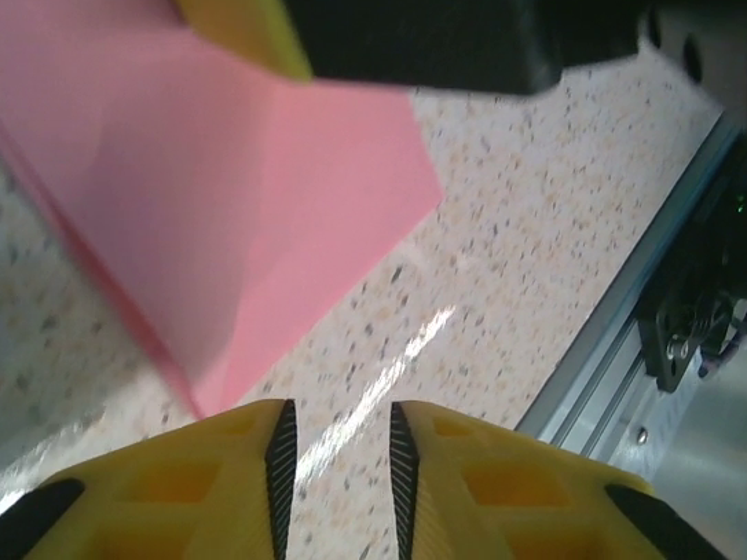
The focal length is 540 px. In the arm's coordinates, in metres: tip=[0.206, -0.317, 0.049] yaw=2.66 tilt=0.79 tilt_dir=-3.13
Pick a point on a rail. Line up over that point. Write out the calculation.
Rail: at (594, 370)
Where the gripper would land: (229, 360)
Gap right in the image ≈ 0.193 m
Gap up in the image ≈ -0.054 m
Image right, in the arm's axes = (cos(yaw), sin(yaw)) = (cos(2.66), sin(2.66)) = (-0.886, 0.463)
Image up, in the arm's axes = (-sin(yaw), cos(yaw)) = (-0.463, -0.886)
Move = gap right * image right + gap up * image up = 0.193 * (-0.886, 0.463) + (-0.054) * (-0.463, -0.886) = (-0.146, 0.137) m
Goal = tip + move = (0.206, -0.317) + (-0.146, 0.137) = (0.060, -0.180) m
Length of the move = sqrt((-0.146)^2 + 0.137^2) = 0.200 m
Already lined up (within 0.02 m)? 0.200 >= 0.02, so no
